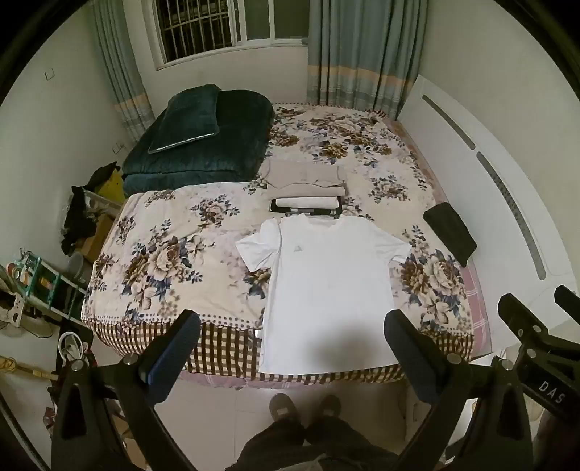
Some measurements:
Question: quick q: the floral bedspread located at x=174, y=261 under 200 centimeters from the cam? True or false?
Answer: True.

Question: Work out whether the white T-shirt located at x=326, y=283 or the point at x=162, y=120 is the more distant one.
Answer: The point at x=162, y=120.

Question: Tell me the distance between the floral bedspread located at x=174, y=261 and the white T-shirt located at x=326, y=283. (in cm)
Answer: Approx. 58.7 centimeters.

Question: the depth at the point at x=429, y=265? (in cm)
Answer: Approx. 81.0 centimeters.

Question: depth of the point at x=211, y=198
(in cm)
Answer: Approx. 94.8 centimeters.

Question: Which one is deeper in the image, the point at x=396, y=220 or the point at x=257, y=259?
Answer: The point at x=396, y=220.

Question: Of the two, the point at x=442, y=249 and the point at x=277, y=326, which is closest to the camera?
Answer: The point at x=277, y=326.

